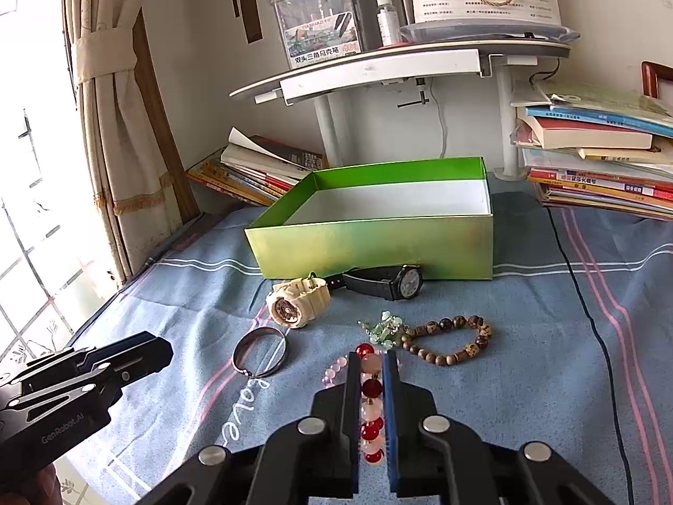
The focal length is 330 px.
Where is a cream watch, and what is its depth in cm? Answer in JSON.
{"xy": [297, 300], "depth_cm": 29.5}
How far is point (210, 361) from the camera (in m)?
0.290
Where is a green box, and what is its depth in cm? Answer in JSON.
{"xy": [312, 229], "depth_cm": 33.4}
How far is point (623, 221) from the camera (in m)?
0.346
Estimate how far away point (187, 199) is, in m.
0.599
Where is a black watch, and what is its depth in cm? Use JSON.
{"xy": [397, 281], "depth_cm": 30.5}
